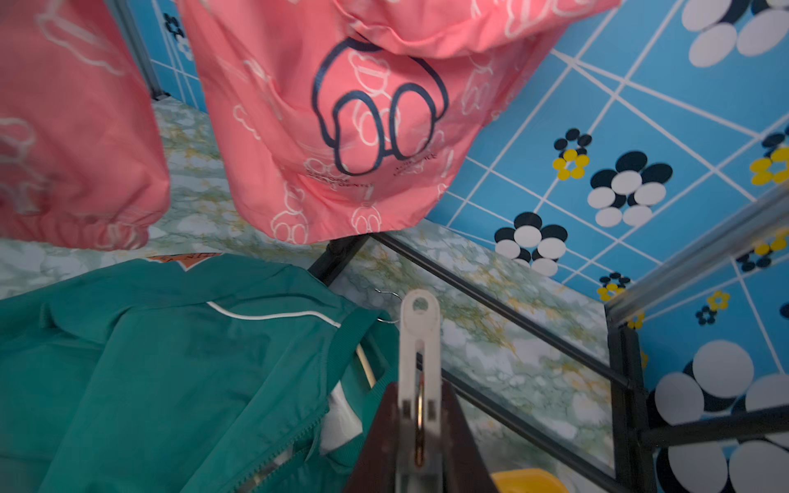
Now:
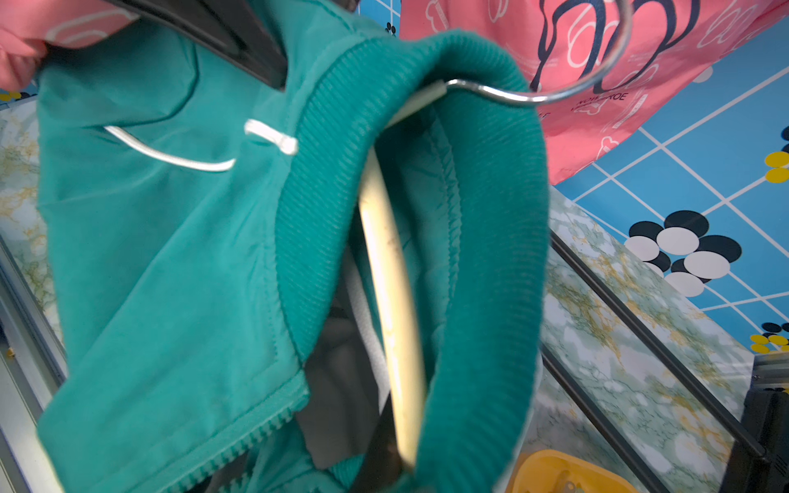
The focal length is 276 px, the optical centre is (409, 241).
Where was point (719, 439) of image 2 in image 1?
[601, 385]
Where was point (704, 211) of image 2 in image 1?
[534, 210]
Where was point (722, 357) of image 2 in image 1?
[584, 315]
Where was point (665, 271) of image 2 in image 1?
[529, 261]
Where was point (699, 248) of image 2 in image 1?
[542, 237]
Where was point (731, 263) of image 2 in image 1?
[565, 242]
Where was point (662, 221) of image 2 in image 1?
[512, 224]
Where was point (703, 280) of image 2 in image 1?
[554, 260]
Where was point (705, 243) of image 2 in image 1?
[544, 232]
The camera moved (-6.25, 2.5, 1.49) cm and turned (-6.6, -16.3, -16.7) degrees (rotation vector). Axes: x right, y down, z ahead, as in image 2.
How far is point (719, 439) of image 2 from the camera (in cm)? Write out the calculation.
In image 1: (601, 385)
Lens distortion: small, but non-square pixels can throw off triangulation
Depth ≈ 41.5 cm
